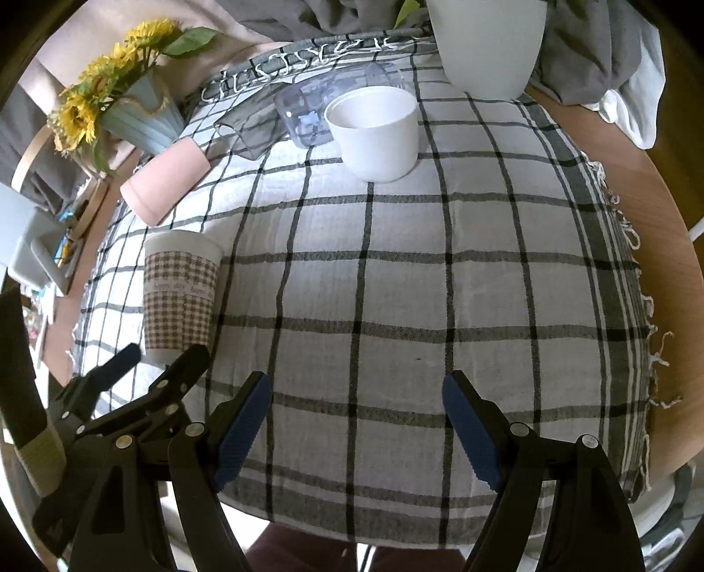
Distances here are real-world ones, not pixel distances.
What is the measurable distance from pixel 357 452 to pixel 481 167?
0.766 ft

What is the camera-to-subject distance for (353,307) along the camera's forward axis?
176 mm

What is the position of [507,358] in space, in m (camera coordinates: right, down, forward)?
(0.092, 0.034, 0.144)

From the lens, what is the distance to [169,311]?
5.90 inches

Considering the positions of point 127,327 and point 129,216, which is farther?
point 129,216

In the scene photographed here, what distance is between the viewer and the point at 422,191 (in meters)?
0.19

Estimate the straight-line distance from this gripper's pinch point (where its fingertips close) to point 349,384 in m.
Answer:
0.03

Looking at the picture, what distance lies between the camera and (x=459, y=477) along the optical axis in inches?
5.00

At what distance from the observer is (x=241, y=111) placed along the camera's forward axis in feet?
0.70

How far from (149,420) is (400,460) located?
136mm

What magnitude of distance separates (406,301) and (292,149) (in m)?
0.20

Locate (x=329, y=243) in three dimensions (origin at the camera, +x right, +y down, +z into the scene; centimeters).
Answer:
(-1.9, -4.3, 19.6)

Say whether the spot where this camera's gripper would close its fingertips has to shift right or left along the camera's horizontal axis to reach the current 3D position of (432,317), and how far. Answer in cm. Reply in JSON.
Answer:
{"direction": "right", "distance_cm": 4.6}

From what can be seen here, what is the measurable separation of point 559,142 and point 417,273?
218 mm

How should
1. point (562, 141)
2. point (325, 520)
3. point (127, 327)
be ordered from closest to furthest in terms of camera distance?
point (325, 520)
point (562, 141)
point (127, 327)

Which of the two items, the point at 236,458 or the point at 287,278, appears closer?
the point at 236,458

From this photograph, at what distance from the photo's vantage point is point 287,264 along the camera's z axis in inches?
7.78

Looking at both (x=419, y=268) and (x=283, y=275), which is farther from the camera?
(x=283, y=275)

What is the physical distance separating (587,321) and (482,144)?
177mm

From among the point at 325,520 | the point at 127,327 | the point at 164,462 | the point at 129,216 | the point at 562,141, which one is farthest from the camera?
the point at 129,216

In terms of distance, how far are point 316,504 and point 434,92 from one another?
0.41 m

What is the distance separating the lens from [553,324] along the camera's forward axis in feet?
0.47

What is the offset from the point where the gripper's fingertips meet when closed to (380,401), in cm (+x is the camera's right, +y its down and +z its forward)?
(1.4, 2.2, 2.4)

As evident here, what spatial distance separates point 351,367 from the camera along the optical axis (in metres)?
0.16

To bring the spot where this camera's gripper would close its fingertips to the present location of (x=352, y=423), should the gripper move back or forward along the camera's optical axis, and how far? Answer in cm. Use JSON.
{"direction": "forward", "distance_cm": 2.3}

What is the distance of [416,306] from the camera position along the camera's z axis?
0.17 meters

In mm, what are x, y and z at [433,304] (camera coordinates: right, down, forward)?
(49, 1, 165)
